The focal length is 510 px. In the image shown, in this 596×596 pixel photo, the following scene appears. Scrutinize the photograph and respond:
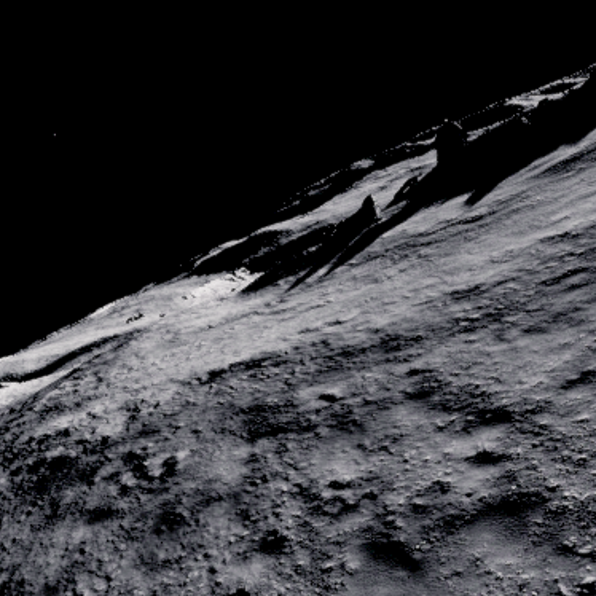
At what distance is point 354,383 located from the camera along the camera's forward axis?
12.2 meters

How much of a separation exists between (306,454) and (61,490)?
877 centimetres

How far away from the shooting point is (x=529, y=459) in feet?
21.0

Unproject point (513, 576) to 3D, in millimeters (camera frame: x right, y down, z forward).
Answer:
(2311, 2993, 4931)

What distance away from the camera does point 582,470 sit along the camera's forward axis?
567 cm

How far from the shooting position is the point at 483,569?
5.23 m

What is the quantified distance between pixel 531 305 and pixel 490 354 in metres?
2.25

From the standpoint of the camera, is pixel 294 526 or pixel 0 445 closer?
pixel 294 526

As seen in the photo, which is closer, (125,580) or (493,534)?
(493,534)

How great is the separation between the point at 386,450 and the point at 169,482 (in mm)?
5978

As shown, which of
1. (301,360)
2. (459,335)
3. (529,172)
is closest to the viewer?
(459,335)

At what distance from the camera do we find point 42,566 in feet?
37.4

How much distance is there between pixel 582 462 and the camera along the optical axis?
5792 mm

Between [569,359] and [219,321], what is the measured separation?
25587mm

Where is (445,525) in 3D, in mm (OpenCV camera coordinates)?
(1920, 2970, 6175)

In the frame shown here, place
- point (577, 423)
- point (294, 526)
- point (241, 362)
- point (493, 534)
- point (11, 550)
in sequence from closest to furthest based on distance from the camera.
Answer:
1. point (493, 534)
2. point (577, 423)
3. point (294, 526)
4. point (11, 550)
5. point (241, 362)

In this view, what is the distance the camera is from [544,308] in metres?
10.7

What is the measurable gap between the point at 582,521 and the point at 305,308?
1973cm

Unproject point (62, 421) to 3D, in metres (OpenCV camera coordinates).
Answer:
(-9.88, 5.45, 23.11)

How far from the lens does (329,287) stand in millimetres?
27178

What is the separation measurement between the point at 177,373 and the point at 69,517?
9.50 m

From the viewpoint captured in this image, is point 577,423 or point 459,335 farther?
point 459,335

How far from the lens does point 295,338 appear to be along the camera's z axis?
63.3ft
